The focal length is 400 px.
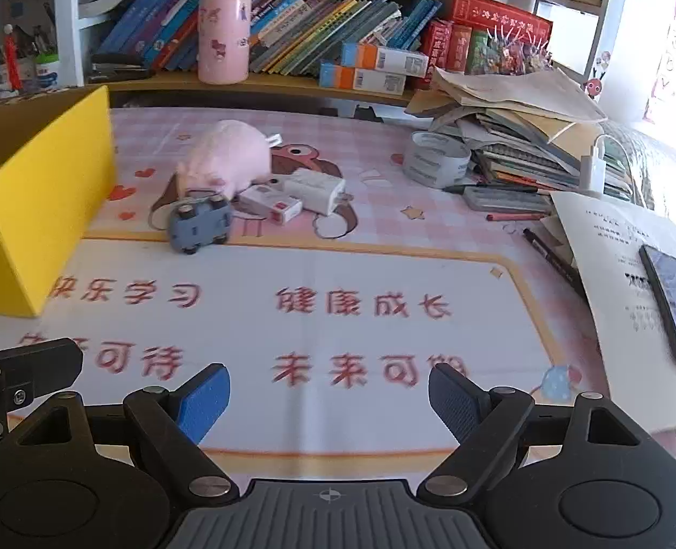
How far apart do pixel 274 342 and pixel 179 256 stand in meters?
0.119

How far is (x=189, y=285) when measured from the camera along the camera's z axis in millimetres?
294

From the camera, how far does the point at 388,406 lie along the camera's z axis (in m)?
0.241

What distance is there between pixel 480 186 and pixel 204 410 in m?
0.442

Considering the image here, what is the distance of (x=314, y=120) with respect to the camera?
23.24 inches

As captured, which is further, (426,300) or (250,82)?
(250,82)

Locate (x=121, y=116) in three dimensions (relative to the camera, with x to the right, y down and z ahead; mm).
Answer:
(-345, -254, 543)

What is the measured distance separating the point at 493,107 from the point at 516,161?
0.252 ft

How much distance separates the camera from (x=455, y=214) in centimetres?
42.8

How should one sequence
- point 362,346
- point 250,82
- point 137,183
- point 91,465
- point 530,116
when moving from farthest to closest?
point 250,82
point 530,116
point 137,183
point 362,346
point 91,465

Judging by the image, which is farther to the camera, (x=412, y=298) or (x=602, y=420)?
(x=412, y=298)

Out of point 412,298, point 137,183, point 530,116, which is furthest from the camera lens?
point 530,116

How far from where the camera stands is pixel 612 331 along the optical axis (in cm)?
27.2

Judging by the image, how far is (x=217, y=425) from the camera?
8.45 inches

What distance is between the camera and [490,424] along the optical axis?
2.90 inches

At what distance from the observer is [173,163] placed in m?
0.436

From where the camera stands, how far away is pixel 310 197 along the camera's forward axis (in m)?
0.379

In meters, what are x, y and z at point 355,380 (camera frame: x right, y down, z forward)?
(0.011, 0.068, 0.253)

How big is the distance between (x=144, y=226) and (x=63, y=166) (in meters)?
0.099

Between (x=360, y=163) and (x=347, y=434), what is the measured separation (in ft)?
1.164

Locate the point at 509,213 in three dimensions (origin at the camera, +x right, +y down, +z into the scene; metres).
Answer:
(0.205, -0.073, 0.447)

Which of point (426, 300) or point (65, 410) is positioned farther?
point (426, 300)

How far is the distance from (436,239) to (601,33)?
528 millimetres
